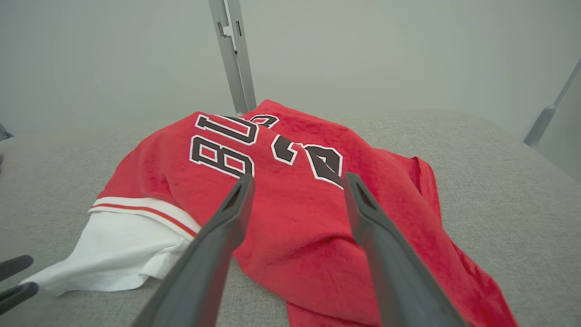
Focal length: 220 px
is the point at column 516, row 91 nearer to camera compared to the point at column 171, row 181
nope

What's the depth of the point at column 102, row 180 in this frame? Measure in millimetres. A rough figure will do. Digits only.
285

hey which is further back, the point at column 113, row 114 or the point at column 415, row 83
point at column 113, row 114

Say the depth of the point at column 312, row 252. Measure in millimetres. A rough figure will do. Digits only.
154

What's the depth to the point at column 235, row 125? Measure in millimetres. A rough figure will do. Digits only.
212

